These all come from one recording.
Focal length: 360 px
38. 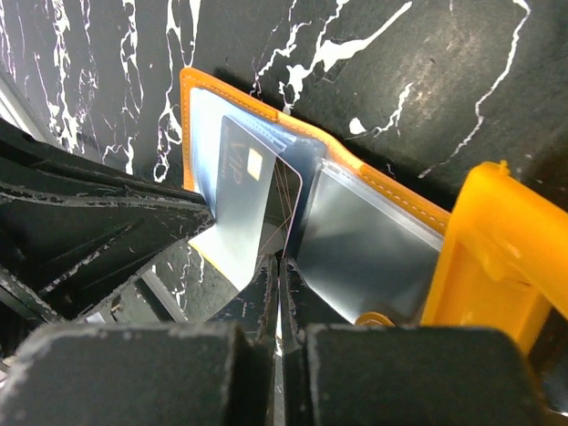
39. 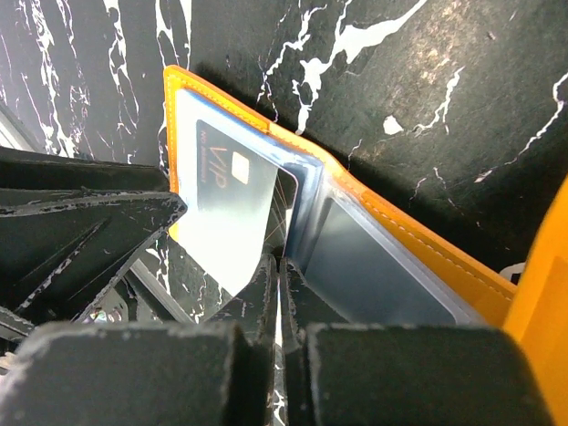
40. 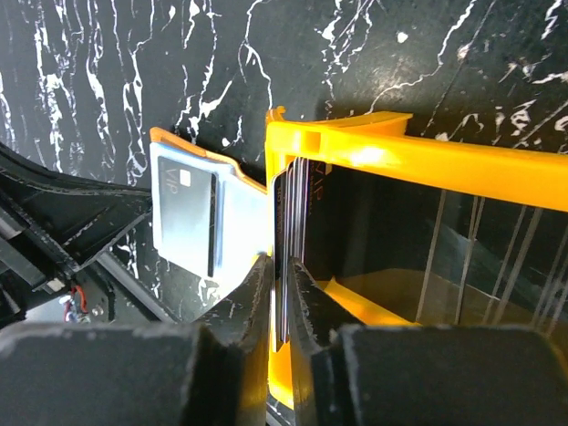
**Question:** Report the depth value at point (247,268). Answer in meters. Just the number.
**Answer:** 0.125

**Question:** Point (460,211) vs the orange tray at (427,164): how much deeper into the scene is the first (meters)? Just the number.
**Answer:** 0.065

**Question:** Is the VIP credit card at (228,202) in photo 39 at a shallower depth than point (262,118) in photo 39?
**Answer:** no

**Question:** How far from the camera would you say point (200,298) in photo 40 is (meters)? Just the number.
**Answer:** 0.312

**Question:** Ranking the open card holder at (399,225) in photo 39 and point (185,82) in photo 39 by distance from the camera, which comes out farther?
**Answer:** point (185,82) in photo 39

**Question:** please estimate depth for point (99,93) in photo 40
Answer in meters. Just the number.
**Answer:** 0.310

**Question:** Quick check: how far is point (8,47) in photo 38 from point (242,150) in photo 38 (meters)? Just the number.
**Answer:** 0.347

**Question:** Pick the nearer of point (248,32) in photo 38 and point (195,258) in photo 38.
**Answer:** point (248,32) in photo 38

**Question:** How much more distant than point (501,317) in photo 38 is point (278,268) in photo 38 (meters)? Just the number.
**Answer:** 0.045

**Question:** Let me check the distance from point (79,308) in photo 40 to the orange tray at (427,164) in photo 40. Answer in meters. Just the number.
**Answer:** 0.506

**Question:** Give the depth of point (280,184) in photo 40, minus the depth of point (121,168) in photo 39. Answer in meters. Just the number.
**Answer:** -0.044

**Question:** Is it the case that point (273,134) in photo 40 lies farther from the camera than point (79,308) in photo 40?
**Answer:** no

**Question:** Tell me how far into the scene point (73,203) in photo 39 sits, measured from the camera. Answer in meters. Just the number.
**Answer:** 0.140

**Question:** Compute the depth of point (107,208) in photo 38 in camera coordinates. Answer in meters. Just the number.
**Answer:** 0.143

